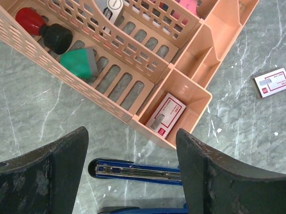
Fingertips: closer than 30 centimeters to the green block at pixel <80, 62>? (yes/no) Yes.
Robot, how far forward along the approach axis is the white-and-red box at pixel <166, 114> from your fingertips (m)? 0.11 meters.
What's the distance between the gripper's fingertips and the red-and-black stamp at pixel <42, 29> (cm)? 23 centimeters.
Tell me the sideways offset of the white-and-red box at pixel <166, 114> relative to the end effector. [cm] 5 centimeters right.
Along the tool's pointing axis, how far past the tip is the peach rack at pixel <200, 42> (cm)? 18 centimeters.
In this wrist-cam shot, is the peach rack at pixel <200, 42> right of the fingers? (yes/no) Yes.
